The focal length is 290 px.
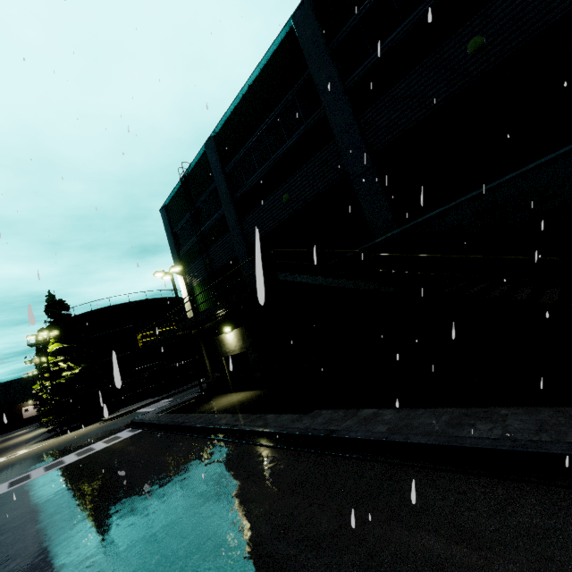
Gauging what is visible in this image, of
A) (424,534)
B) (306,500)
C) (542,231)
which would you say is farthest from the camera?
(542,231)

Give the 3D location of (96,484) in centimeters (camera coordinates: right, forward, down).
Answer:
(-677, 1025, 713)

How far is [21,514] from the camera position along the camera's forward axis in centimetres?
973

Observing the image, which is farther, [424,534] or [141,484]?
[141,484]

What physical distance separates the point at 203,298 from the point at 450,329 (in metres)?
15.6

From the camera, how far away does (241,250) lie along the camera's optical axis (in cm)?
1600

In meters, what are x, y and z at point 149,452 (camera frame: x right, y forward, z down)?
(-5.81, 12.19, 7.10)

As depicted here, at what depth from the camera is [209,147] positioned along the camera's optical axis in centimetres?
1697

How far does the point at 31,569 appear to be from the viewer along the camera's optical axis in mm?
6152

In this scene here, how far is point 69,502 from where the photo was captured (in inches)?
369

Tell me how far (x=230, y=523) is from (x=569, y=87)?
12.2 meters

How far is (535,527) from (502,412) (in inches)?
108

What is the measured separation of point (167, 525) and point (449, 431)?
6280 mm

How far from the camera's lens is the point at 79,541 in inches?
264

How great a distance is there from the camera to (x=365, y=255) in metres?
11.0

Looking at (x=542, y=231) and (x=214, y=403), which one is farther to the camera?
(x=214, y=403)

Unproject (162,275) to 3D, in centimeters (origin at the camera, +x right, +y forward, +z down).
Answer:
(-949, 2194, -79)

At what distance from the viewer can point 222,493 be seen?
677cm

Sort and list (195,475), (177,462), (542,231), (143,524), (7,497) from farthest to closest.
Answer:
(7,497) > (177,462) > (195,475) > (542,231) > (143,524)

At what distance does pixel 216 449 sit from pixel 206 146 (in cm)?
1604

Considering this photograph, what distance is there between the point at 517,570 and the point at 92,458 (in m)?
17.5

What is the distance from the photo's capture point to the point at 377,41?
979cm

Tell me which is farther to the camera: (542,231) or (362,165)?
(362,165)
